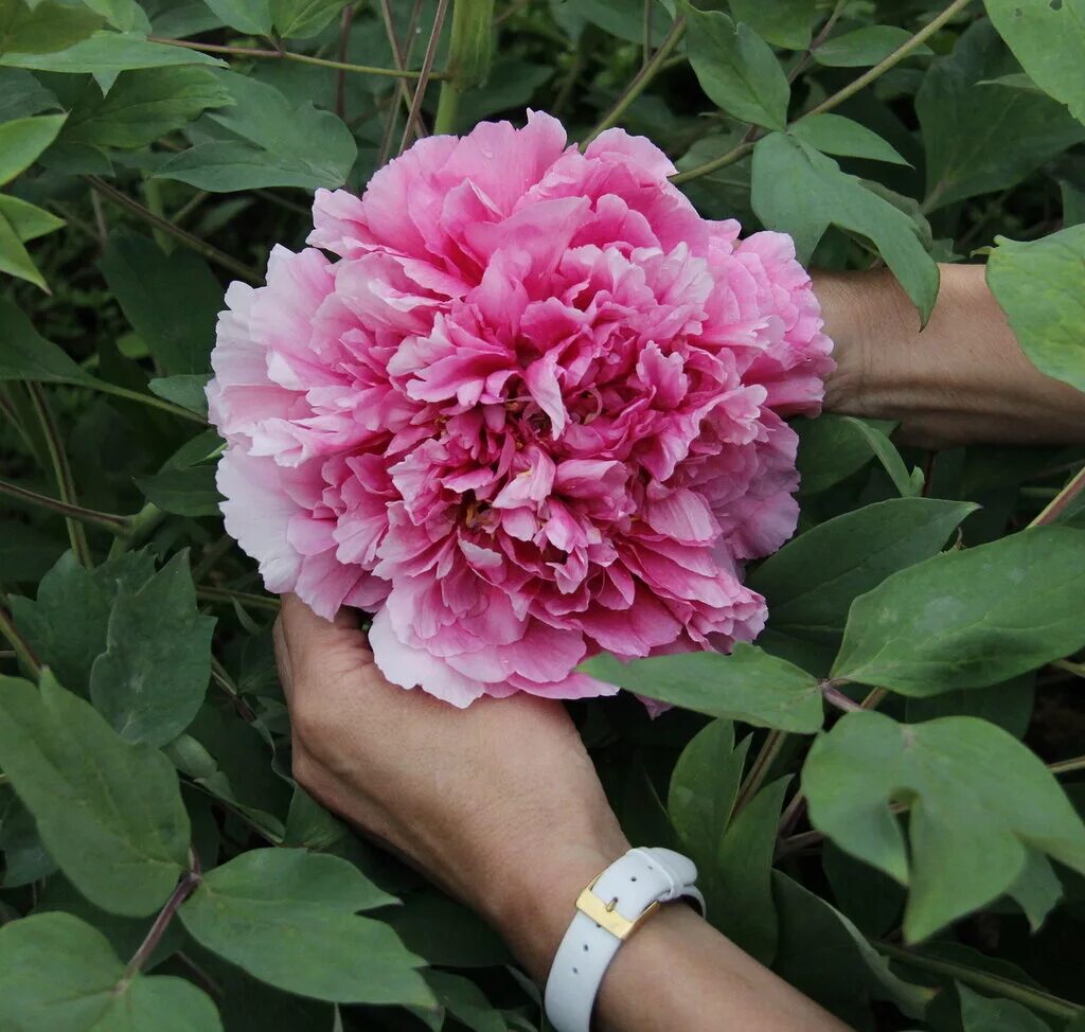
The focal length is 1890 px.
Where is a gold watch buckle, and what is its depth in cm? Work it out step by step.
Position in the image: (608, 911)
Endpoints: (577, 896), (639, 926)
Apparent size = √((639 − 577)² + (926 − 896)²) = 69 px
True size ≈ 2.3 cm
Distance = focal length × true size / apparent size = 1890 × 2.3 / 69 = 63.0 cm
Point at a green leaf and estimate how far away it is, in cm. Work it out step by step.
Position in the image: (305, 927)
Endpoints: (200, 884), (431, 996)
Apparent size = √((431 − 200)² + (996 − 884)²) = 257 px
True size ≈ 7.8 cm
Distance = focal length × true size / apparent size = 1890 × 7.8 / 257 = 57.4 cm
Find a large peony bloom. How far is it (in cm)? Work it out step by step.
Position in the image: (520, 412)
Endpoints: (229, 443), (823, 373)
Apparent size = √((823 − 229)² + (443 − 373)²) = 598 px
True size ≈ 20.4 cm
Distance = focal length × true size / apparent size = 1890 × 20.4 / 598 = 64.5 cm
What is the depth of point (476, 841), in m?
0.66
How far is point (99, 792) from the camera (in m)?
0.57
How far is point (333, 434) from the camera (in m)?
0.63
